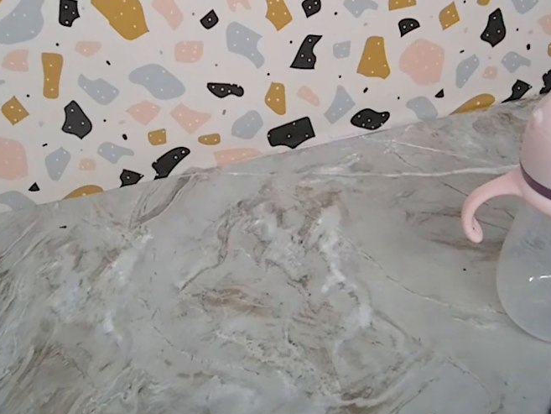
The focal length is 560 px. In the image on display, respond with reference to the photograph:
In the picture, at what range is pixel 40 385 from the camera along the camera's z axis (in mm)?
467

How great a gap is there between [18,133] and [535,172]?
51.4 centimetres

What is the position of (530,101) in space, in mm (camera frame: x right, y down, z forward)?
(314, -126, 701)

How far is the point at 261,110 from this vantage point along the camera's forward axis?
664 millimetres

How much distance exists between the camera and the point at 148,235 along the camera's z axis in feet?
1.900

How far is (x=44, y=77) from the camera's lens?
0.576m

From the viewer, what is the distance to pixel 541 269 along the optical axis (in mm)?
425

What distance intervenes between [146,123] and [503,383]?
0.426m

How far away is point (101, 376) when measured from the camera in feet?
1.532

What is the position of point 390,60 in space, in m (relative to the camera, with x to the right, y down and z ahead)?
(0.137, -0.166, 0.664)

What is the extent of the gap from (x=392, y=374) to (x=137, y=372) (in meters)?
0.198

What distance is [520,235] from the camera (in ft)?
1.391

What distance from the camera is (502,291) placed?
459mm

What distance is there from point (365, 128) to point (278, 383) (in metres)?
0.359

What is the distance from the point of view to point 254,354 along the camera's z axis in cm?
47.0

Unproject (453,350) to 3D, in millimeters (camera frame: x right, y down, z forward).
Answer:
(134, 98, 457)
